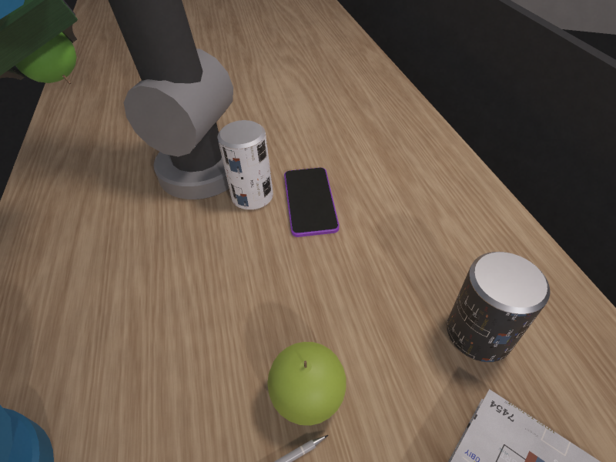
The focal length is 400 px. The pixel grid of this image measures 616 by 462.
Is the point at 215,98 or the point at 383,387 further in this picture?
the point at 215,98

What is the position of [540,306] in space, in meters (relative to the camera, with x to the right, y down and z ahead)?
(0.214, 0.070, 0.373)

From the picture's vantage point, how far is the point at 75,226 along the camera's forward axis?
24.11 inches

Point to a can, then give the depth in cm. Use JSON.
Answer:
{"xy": [497, 306], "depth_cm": 37.5}

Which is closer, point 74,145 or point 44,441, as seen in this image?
point 44,441

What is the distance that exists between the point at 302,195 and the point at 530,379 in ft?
1.260

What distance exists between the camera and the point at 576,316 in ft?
1.590

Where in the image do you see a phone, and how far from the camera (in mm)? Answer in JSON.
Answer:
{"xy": [310, 202], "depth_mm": 620}

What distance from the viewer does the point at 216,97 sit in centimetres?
58.2

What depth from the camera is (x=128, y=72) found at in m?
0.952

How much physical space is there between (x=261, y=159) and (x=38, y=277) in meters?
0.342

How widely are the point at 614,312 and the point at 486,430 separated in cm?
24.7

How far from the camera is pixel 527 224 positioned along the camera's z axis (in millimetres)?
587

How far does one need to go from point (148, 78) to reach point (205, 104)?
0.077m

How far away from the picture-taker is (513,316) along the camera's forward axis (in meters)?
0.374

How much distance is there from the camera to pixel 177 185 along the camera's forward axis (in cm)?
62.3

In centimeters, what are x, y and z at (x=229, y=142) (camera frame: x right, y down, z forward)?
(-10.4, -11.8, 53.8)

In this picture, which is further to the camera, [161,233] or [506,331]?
[161,233]

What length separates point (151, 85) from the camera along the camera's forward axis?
519mm
